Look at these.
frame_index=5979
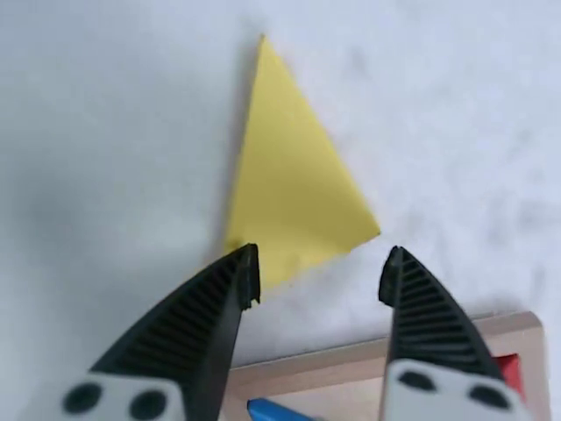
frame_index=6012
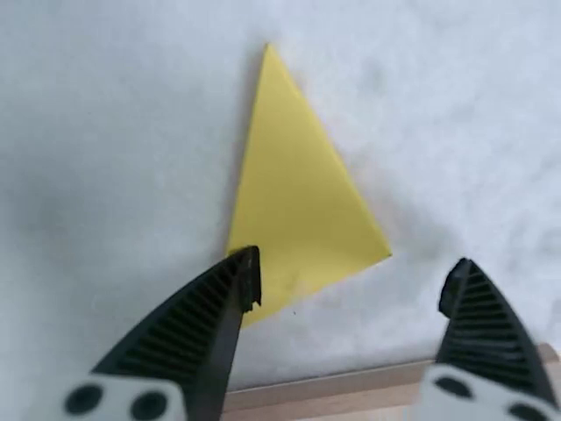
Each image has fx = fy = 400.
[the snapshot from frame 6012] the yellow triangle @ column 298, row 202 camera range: 13.8 centimetres
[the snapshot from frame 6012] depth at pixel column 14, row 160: 14.7 centimetres
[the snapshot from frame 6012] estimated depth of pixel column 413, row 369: 15.5 centimetres
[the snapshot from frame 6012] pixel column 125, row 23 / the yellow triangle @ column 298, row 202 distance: 7.9 centimetres
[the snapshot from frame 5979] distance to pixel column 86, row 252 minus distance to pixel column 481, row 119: 3.7 centimetres
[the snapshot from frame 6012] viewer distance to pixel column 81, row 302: 16.8 centimetres
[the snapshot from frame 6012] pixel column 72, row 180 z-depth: 14.8 centimetres
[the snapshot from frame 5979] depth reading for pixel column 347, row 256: 15.9 centimetres
